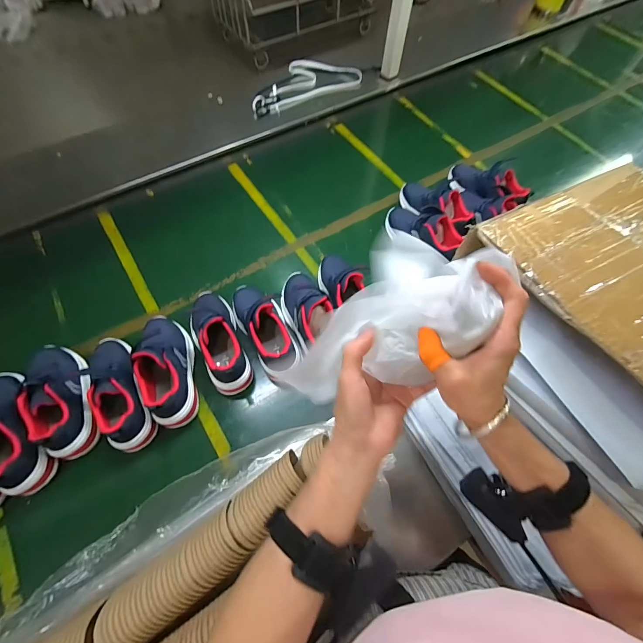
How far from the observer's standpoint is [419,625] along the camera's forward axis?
243 millimetres

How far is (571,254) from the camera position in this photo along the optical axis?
0.412 meters

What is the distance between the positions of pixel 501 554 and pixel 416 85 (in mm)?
1373

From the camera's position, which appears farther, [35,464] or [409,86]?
[409,86]

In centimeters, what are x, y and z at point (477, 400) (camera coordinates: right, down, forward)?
(13.3, 6.7, 28.5)

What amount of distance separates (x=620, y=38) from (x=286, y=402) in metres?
1.796

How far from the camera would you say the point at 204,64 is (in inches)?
86.09

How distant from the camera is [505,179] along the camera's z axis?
0.801 metres

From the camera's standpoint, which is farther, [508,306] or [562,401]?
[562,401]

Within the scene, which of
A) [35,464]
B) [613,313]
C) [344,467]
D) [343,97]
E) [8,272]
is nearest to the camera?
[344,467]

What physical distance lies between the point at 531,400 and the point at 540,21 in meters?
1.627

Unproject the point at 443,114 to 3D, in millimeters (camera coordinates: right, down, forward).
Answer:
(449, -757, 1225)

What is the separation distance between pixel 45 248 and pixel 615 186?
112.3cm

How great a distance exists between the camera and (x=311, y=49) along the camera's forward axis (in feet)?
7.260

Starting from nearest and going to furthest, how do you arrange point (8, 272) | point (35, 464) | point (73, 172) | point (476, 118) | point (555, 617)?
point (555, 617) → point (35, 464) → point (8, 272) → point (73, 172) → point (476, 118)

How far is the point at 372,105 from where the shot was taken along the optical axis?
42.66 inches

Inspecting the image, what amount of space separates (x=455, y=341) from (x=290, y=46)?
2.633 metres

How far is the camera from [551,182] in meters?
0.953

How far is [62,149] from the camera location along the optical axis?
878 mm

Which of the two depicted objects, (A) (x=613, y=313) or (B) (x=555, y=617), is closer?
(B) (x=555, y=617)

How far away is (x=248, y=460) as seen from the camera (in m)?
0.509

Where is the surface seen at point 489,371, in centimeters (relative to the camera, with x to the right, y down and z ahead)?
(13.9, 4.1, 27.6)

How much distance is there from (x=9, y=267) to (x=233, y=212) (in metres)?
0.519
